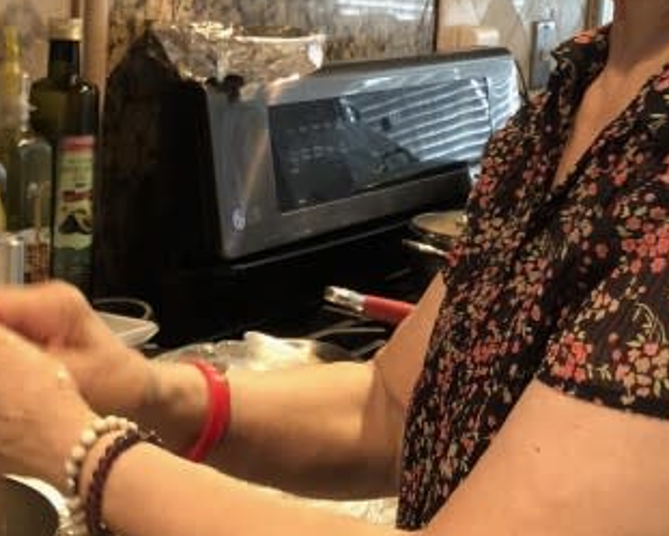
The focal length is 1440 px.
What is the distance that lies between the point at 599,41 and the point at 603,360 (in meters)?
0.36

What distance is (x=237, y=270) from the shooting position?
1.80 m

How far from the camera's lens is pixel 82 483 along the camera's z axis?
82cm

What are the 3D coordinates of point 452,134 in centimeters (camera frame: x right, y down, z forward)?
(19, -21, 225)

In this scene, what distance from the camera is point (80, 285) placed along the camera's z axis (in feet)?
5.73

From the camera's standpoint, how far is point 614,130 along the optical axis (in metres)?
0.83

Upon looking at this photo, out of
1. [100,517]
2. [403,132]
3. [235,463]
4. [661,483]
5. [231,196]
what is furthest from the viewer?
[403,132]

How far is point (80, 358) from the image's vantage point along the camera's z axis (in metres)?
1.02

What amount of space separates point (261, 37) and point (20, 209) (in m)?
0.42

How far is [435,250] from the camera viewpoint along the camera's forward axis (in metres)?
1.86

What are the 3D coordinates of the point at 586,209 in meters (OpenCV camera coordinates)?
(0.14, -0.03, 0.82)

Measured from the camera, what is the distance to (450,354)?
0.91m

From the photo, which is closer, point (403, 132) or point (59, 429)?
point (59, 429)

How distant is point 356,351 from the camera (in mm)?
1780

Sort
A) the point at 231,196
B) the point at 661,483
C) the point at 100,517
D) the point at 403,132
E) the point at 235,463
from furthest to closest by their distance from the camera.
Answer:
the point at 403,132, the point at 231,196, the point at 235,463, the point at 100,517, the point at 661,483

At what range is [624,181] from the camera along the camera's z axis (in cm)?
80

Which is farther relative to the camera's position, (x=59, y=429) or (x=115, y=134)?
(x=115, y=134)

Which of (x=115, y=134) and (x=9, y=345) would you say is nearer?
(x=9, y=345)

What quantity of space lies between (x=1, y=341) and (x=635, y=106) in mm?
396

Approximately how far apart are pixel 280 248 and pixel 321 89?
230 millimetres

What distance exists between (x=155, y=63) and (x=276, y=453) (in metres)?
0.82

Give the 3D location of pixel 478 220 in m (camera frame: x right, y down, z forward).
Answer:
(0.10, -0.03, 0.97)

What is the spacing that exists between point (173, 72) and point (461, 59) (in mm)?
679
